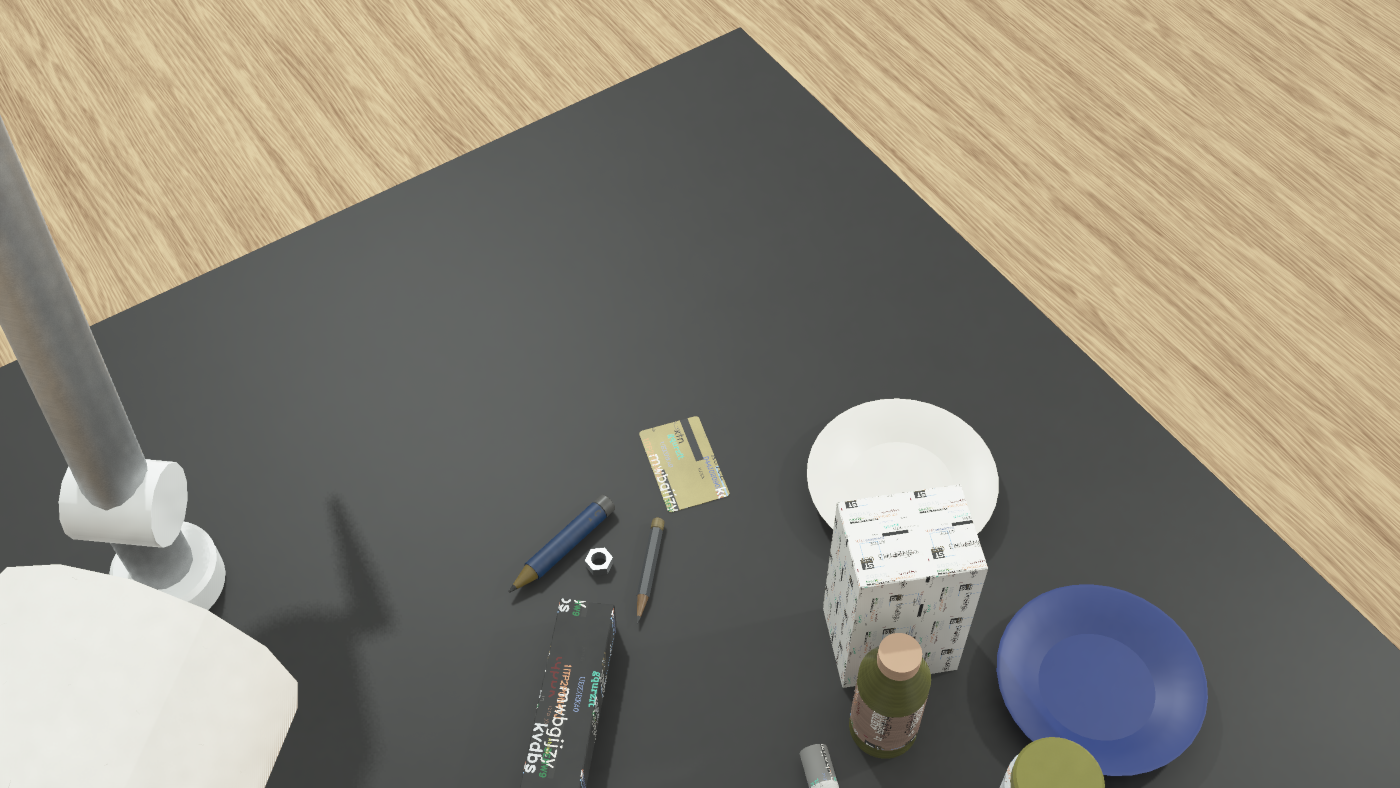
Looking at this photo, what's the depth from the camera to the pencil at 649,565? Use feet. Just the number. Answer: 3.9
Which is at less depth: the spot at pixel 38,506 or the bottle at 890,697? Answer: bottle at 890,697
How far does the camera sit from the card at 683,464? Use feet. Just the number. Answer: 4.2
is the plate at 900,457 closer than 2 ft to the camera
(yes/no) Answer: No.
